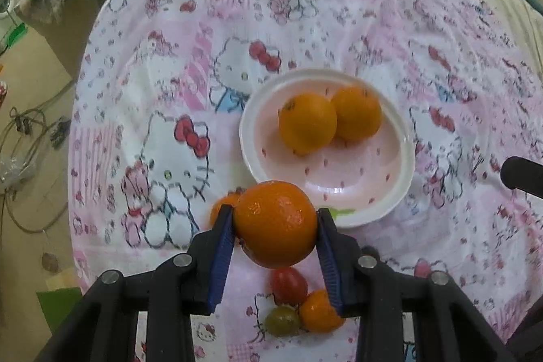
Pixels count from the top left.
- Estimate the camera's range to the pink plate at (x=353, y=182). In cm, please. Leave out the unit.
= 26
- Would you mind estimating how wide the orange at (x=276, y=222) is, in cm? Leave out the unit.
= 3
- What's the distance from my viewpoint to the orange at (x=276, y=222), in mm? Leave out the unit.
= 101
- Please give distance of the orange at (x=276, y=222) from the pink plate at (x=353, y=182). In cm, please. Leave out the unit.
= 18
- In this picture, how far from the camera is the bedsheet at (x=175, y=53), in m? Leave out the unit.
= 0.29
